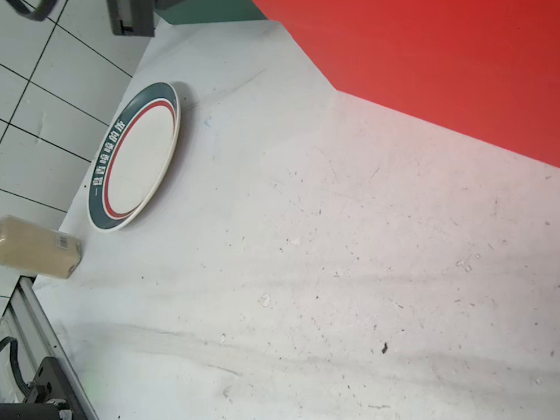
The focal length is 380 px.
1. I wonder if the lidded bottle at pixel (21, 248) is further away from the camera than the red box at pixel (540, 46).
yes
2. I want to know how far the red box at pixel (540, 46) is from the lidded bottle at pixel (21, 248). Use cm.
54.2 centimeters
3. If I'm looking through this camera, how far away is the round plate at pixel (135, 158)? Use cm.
51.2 centimeters
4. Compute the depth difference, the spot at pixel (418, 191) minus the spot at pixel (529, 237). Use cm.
5.4 centimeters
